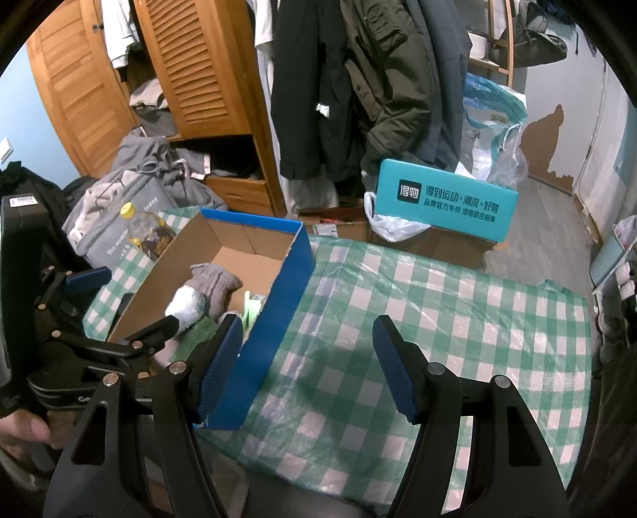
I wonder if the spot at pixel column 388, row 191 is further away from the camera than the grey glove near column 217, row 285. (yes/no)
yes
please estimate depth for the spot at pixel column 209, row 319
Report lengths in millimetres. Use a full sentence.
The distance between the lens and the spot at pixel column 209, row 319 is 352mm.
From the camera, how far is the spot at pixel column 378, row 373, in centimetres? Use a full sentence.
From where the picture was taken, the spot at pixel column 378, row 373 is about 31.9cm away.
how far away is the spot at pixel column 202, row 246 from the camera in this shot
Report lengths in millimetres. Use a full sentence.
In camera coordinates, the spot at pixel column 202, row 246 has a depth of 462mm.
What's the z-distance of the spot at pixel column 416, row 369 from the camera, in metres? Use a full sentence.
The distance between the lens and the spot at pixel column 416, row 369 is 0.074m.
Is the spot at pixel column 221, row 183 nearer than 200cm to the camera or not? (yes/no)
yes
